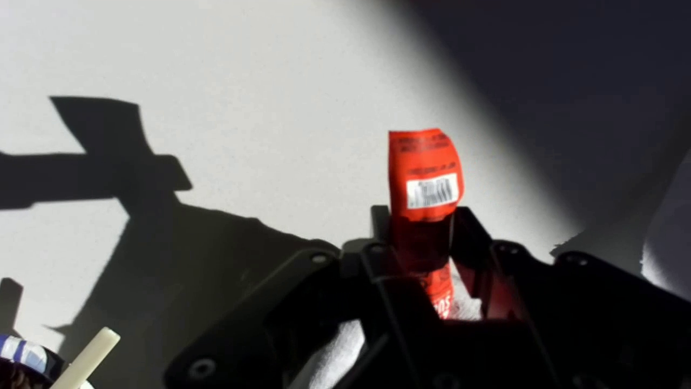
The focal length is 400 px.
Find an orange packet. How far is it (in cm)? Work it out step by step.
Position in the image: (424, 156)
Edges: (390, 224), (451, 222)
Size in pixels = √((451 − 390)² + (224 − 222)²) = 61 px
Actual size ≈ 2.4 cm
Distance from the camera = focal length × actual size / size in pixels = 400 × 2.4 / 61 = 15.7 cm
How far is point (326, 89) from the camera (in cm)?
25.5
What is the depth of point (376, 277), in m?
0.108
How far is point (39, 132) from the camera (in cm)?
23.6
